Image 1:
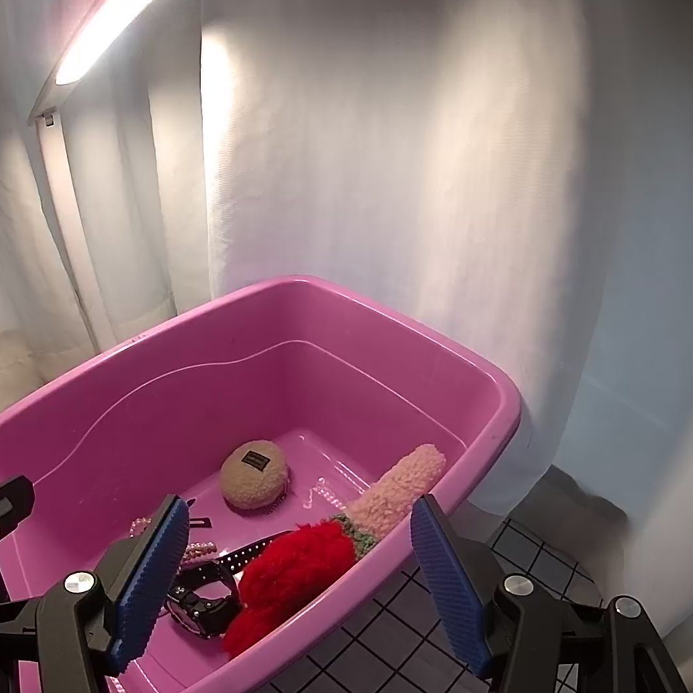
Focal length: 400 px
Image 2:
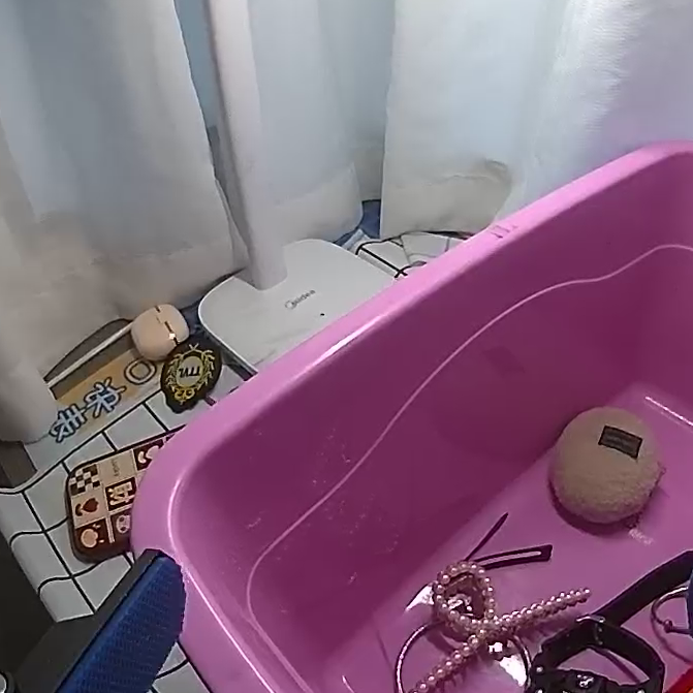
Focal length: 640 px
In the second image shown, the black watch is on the right.
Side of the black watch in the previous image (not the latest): left.
